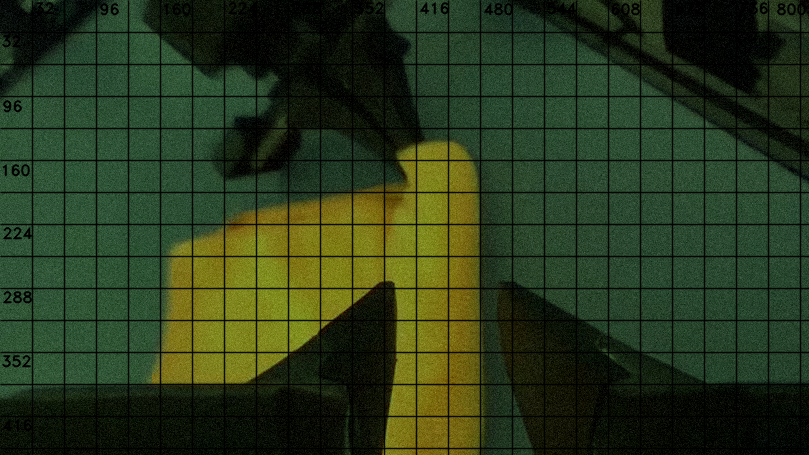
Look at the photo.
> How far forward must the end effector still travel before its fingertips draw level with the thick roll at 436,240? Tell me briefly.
83 millimetres forward.
